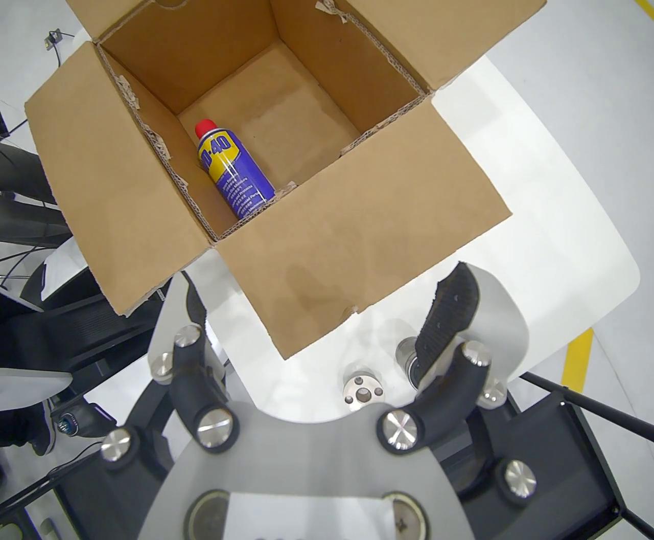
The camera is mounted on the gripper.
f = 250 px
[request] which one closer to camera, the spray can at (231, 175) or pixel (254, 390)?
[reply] the spray can at (231, 175)
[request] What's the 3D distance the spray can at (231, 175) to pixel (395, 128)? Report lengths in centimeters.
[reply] about 21 centimeters
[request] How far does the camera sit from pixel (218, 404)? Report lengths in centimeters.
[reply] about 6 centimeters
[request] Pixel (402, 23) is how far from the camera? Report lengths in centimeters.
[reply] about 20 centimeters
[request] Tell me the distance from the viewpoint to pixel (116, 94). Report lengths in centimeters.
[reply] about 24 centimeters
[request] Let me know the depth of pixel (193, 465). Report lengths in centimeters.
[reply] about 5 centimeters
